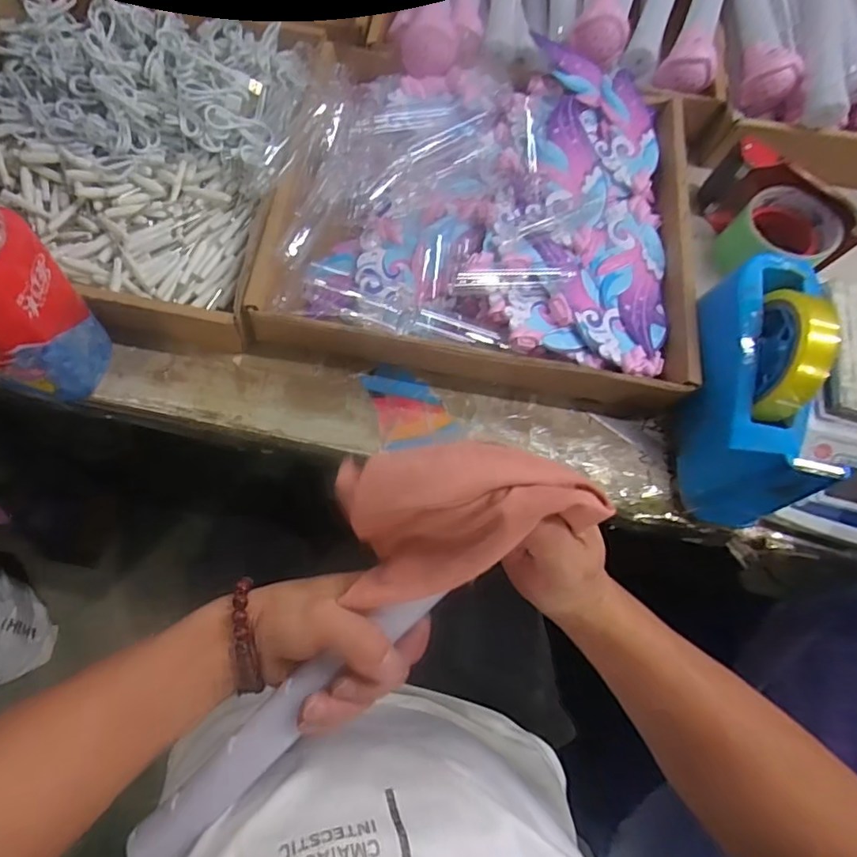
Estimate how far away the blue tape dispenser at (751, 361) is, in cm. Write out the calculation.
Edges: (751, 257), (760, 518)
True span ≈ 20.1 cm
Span in pixels = sqrt((760 - 751)^2 + (518 - 257)^2) = 261 px
Focal length ≈ 530 px
Distance from the camera = focal length * true span / span in pixels = 530 * 20.1 / 261 = 40.8 cm
